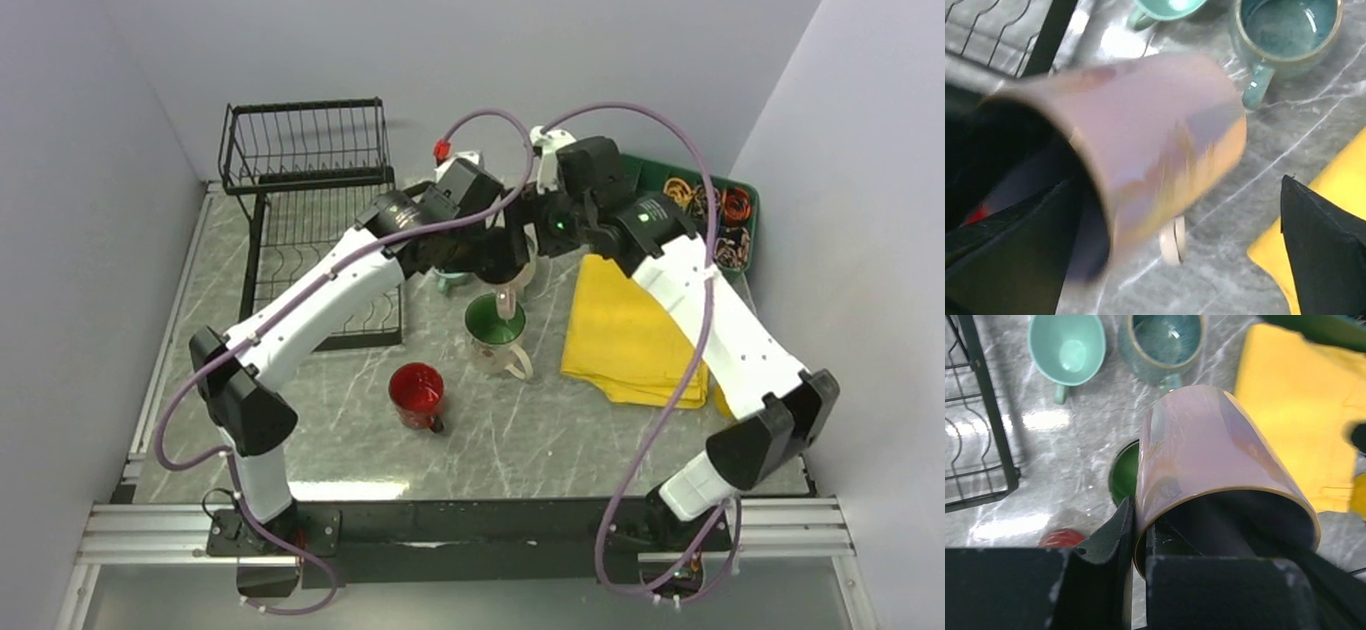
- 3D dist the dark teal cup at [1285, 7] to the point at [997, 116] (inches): 13.2
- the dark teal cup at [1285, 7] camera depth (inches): 15.0
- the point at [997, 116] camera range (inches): 6.0
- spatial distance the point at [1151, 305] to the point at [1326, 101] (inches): 11.9
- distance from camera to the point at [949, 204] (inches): 5.7
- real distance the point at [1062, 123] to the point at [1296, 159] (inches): 12.9
